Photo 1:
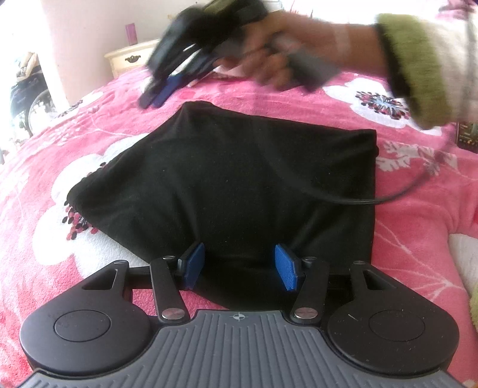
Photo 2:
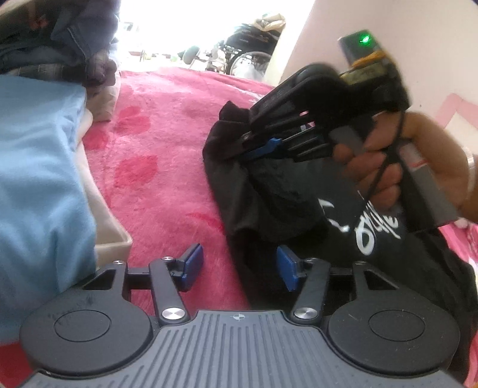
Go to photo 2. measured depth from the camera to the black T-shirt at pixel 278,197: 22.4 cm
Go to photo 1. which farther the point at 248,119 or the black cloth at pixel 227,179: the point at 248,119
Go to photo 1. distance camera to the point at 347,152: 21.1 cm
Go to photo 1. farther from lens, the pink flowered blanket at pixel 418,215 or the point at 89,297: the pink flowered blanket at pixel 418,215
